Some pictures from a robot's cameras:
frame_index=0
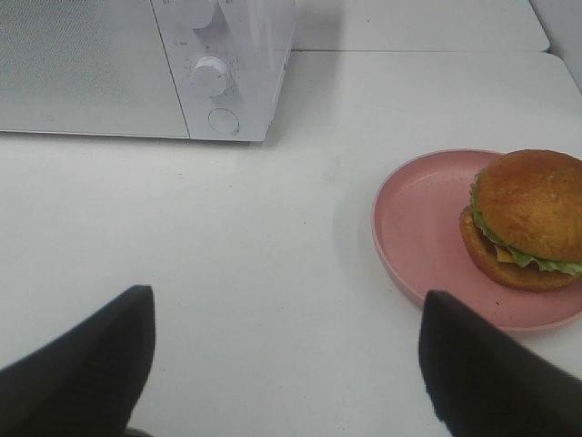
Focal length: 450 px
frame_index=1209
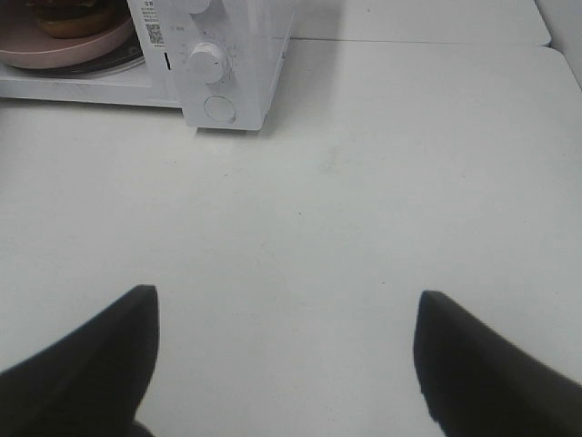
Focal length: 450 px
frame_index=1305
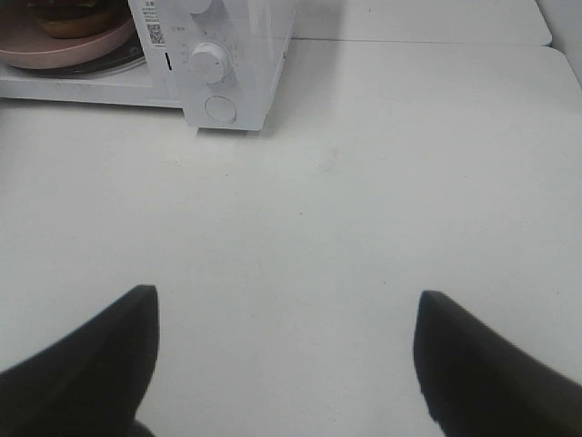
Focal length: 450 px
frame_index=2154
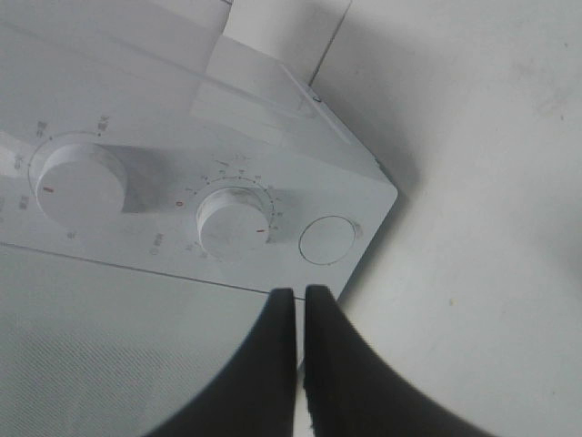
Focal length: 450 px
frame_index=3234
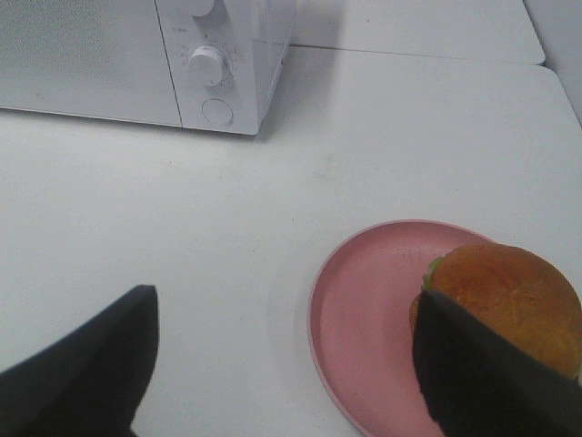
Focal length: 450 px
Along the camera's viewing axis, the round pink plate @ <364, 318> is 0.380 m out.
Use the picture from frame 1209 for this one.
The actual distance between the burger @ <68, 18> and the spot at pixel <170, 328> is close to 0.453 m.
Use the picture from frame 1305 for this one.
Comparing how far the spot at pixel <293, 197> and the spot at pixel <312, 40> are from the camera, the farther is the spot at pixel <312, 40>.
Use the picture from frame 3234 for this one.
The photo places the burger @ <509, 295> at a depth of 0.267 m.
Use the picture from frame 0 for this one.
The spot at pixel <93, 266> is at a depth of 0.443 m.
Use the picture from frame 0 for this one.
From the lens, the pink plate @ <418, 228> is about 0.443 m away.
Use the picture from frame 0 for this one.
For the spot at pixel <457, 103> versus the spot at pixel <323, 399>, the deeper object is the spot at pixel <457, 103>.
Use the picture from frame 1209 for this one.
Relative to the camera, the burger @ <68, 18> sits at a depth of 0.602 m.
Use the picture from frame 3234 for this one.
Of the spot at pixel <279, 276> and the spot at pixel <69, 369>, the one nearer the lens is the spot at pixel <69, 369>.
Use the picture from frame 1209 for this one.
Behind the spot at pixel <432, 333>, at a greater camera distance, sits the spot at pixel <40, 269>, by 0.319 m.
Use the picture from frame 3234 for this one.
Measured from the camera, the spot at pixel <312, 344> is 0.349 m away.
